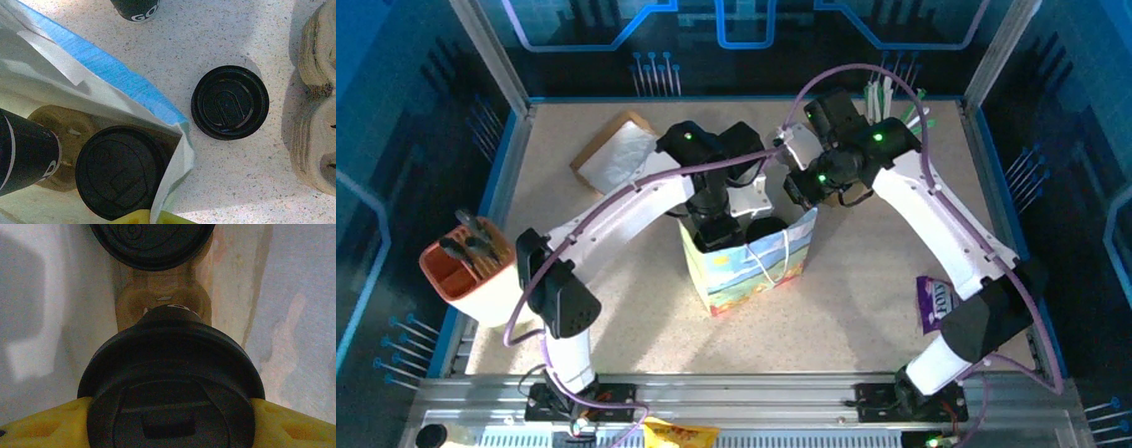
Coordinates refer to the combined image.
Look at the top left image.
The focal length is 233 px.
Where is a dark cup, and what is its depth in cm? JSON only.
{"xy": [134, 2], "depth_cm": 27.8}
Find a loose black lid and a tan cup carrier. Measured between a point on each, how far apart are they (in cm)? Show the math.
Loose black lid: at (230, 102), depth: about 29.4 cm
Tan cup carrier: at (68, 129), depth: about 29.5 cm
Gap across the image: about 20.8 cm
Depth gap = 29.5 - 29.4 = 0.1 cm
Straight-line distance = sqrt(gap across the image^2 + depth gap^2) = sqrt(20.8^2 + 0.1^2) = 20.8 cm
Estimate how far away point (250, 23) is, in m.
0.320
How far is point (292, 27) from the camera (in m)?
0.312
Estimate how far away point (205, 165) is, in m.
0.317
